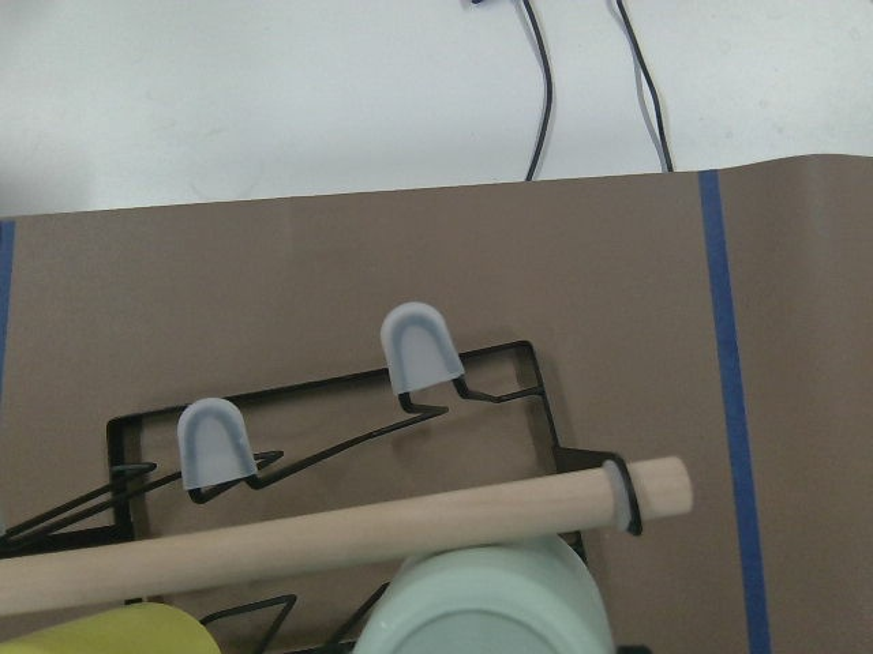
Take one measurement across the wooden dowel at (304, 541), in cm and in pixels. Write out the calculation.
True size ≈ 1.3 cm
Opposite edges: (301, 516), (309, 571)
Size in pixels = √((309 - 301)² + (571 - 516)²) = 56 px
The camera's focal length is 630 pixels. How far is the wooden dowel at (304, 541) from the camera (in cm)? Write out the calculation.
Distance from the camera = focal length × true size / size in pixels = 630 × 1.3 / 56 = 14.6 cm
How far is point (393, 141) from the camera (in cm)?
46.5
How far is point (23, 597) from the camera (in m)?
0.159
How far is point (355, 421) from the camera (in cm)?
33.7
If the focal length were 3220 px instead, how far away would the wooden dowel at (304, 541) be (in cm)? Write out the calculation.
Distance from the camera = focal length × true size / size in pixels = 3220 × 1.3 / 56 = 74.8 cm
